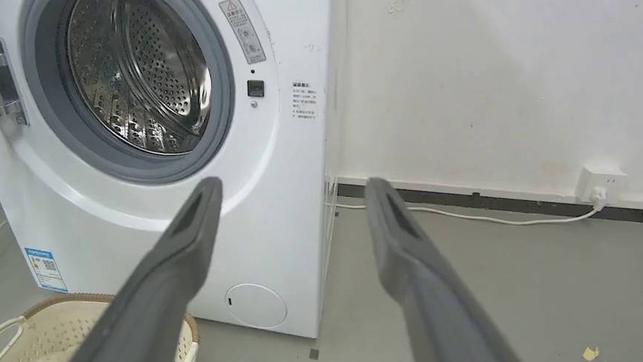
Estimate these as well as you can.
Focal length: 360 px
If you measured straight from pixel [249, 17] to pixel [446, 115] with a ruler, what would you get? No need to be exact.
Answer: Close to 69 cm.
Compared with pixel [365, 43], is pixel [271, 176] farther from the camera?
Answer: no
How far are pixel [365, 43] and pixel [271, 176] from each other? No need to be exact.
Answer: Close to 55 cm.
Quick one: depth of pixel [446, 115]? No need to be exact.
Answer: It's roughly 97 cm from the lens.
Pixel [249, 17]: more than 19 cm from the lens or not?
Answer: yes
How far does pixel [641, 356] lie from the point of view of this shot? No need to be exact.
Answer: It's roughly 69 cm from the lens.
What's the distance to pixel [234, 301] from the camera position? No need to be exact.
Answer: Around 64 cm.
